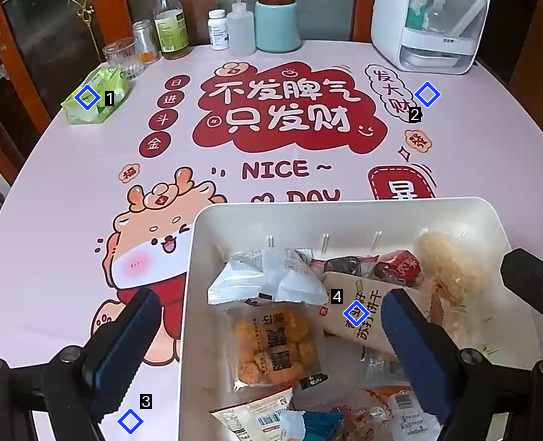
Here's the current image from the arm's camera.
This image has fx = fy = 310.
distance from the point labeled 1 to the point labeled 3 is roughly 55.8cm
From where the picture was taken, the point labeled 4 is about 25.4cm away.
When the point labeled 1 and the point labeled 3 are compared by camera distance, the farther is the point labeled 1.
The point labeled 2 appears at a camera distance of 54.0cm.
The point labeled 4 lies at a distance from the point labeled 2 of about 51.5cm.
